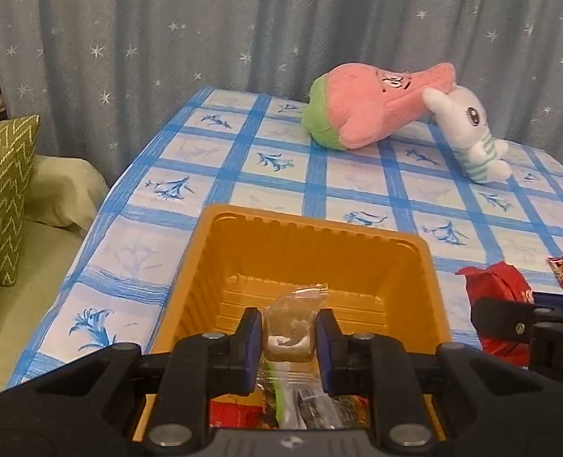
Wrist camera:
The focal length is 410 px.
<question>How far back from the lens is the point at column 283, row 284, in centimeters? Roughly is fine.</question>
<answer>40 centimeters.</answer>
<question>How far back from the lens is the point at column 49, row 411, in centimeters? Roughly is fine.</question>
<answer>6 centimeters.</answer>
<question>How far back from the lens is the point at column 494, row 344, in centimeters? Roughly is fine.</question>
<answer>18 centimeters.</answer>
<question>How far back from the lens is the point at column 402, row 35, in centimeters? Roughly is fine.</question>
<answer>70 centimeters.</answer>
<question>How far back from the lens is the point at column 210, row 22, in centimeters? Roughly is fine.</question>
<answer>75 centimeters.</answer>
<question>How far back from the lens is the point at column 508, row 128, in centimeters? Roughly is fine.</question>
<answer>81 centimeters.</answer>
